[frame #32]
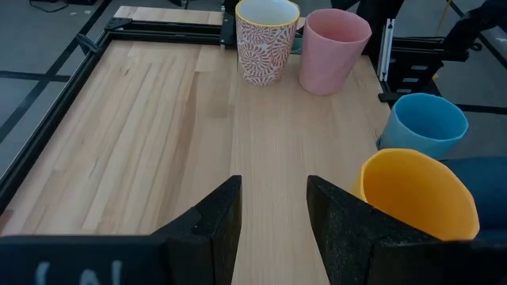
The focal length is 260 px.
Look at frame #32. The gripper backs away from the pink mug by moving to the left.
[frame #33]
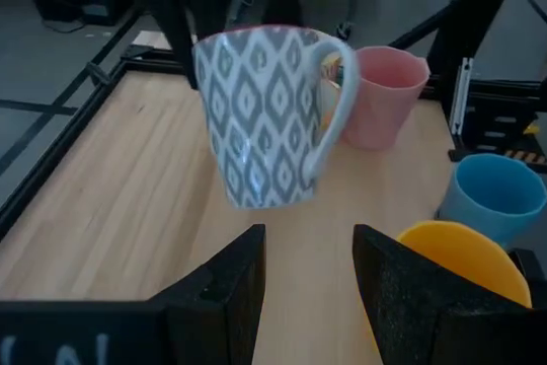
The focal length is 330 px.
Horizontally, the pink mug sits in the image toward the right.
